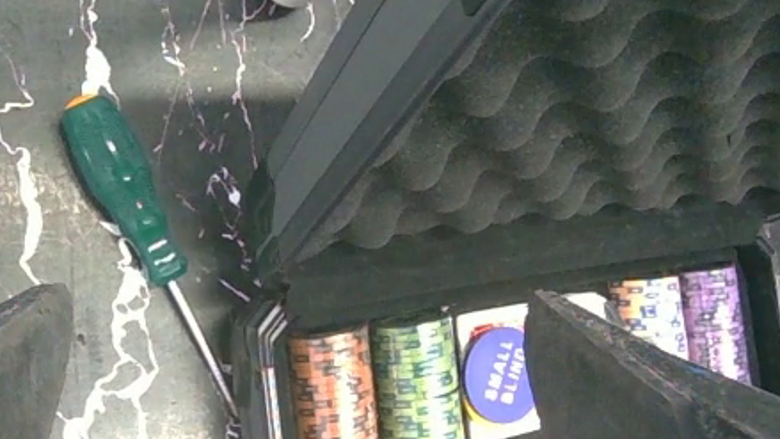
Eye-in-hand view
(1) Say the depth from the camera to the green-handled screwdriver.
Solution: 32.4 cm.
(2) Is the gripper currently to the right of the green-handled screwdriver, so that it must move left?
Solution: Yes.
